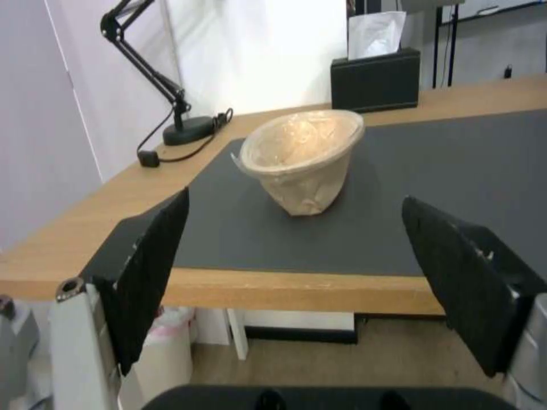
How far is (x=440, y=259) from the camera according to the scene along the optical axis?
9.9cm

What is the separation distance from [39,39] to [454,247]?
117.9 centimetres

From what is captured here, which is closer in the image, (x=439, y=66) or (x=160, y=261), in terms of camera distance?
(x=160, y=261)

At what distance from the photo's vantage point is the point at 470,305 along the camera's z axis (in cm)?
8.6

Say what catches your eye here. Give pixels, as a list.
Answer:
- tan bowl [302,157]

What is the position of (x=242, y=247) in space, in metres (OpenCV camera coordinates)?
(-0.036, 0.036, 0.323)

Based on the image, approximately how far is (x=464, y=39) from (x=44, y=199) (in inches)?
120.02

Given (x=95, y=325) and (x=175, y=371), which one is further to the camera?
(x=175, y=371)

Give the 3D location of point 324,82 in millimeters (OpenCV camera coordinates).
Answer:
(152, -276, 816)

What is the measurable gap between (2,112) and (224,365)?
98.5cm

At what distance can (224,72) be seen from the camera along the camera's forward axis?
0.866 meters

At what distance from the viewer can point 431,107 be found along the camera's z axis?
607 millimetres

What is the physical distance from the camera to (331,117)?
41.9cm

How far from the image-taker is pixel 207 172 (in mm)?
527

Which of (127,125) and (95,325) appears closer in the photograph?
(95,325)

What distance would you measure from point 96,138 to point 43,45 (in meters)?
0.260

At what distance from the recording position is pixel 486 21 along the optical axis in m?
2.327

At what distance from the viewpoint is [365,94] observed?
65.4cm
